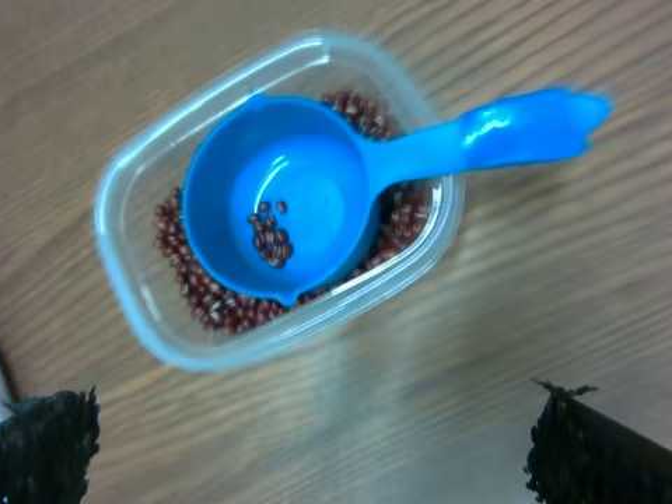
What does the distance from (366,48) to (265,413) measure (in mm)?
202

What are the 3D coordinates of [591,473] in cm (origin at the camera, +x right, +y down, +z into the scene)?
(4.5, 3.9, 8.0)

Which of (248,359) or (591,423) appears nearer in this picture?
(591,423)

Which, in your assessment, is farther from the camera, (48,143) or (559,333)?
(48,143)

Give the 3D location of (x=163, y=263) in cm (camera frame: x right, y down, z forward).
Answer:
(-9.0, 0.6, 23.3)

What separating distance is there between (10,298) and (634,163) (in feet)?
1.281

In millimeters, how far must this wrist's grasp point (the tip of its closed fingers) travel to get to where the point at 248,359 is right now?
105

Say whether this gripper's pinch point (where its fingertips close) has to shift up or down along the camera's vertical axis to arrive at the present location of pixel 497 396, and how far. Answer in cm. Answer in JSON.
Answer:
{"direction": "down", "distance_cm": 4.2}

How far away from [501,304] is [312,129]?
13.4 cm

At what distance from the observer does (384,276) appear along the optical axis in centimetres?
18.6

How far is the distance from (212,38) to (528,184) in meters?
0.211

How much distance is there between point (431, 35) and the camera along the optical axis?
10.18 inches

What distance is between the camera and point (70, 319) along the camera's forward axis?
29.2cm

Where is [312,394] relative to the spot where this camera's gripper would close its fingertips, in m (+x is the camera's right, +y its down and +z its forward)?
(-0.010, 0.047, 0.165)

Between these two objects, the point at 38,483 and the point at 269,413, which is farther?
the point at 269,413

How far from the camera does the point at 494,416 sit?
24.1 cm

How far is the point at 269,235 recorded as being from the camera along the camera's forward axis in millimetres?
236

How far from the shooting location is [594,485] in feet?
0.267

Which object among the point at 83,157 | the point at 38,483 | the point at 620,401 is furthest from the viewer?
the point at 83,157

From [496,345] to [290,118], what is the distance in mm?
157

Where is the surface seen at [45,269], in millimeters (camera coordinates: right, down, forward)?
(-196, 12, 298)

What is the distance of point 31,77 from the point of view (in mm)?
310

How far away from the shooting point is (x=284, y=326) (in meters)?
0.190

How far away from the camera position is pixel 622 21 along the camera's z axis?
240mm

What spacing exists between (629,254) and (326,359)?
0.548 ft

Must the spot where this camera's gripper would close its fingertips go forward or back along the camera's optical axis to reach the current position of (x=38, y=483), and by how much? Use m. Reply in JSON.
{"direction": "back", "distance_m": 0.019}

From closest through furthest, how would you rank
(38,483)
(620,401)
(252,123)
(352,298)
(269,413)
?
(38,483) < (352,298) < (252,123) < (620,401) < (269,413)
